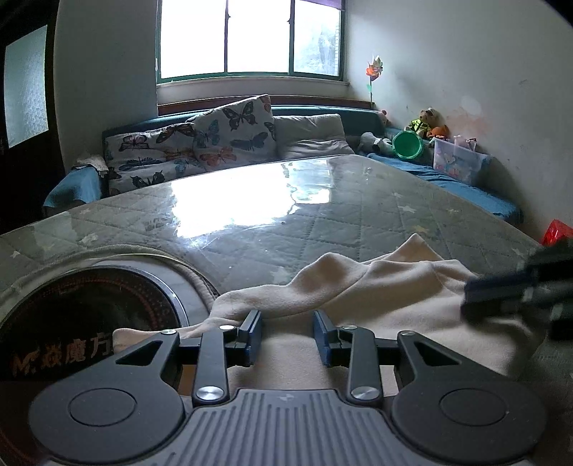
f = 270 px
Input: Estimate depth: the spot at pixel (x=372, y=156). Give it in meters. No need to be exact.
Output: 1.85 meters.
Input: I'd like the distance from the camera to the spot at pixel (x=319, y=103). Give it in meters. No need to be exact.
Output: 2.19 meters.
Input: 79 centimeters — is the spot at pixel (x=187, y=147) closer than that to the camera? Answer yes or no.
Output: No.
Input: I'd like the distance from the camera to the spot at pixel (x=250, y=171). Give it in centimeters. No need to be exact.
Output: 49 centimeters.
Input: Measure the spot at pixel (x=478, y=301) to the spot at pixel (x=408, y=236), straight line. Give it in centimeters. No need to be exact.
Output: 16 centimeters.
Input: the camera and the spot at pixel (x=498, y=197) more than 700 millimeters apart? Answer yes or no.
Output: Yes.
